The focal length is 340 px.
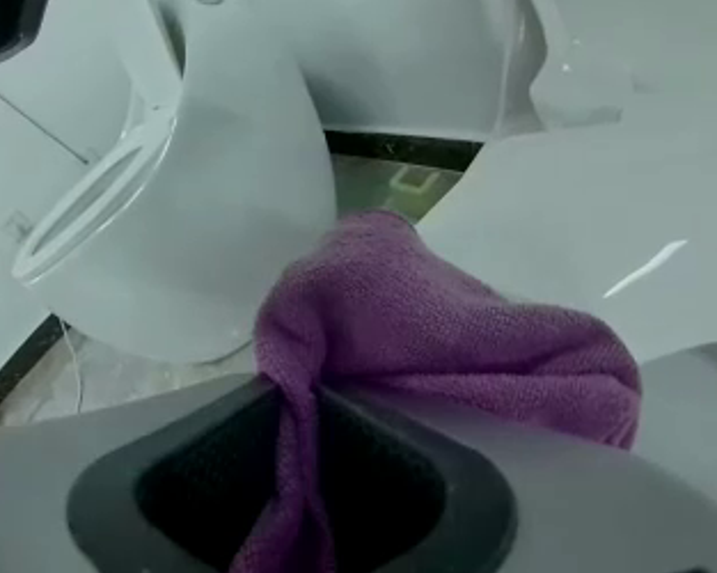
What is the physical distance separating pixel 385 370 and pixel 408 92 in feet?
2.375

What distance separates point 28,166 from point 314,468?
4.331 ft

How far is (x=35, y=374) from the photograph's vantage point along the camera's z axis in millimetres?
957

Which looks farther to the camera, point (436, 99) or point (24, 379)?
point (24, 379)

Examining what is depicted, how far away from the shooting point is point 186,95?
0.394m

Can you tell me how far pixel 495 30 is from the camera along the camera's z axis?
447 mm

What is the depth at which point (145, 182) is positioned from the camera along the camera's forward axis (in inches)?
16.03

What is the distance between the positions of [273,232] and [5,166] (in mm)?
1019

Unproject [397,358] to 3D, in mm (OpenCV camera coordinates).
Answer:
(12, 22, 110)

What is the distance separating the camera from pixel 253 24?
1.400 ft

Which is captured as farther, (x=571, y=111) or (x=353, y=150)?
(x=353, y=150)

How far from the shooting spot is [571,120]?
14.8cm

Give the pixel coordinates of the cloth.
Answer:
[447, 335]

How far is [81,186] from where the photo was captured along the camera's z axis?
1.891 ft

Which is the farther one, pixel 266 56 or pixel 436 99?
pixel 436 99

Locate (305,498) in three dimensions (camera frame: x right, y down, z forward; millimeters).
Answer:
(-15, 71, 110)

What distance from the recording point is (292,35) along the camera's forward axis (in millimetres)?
714

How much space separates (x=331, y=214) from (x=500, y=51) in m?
0.442
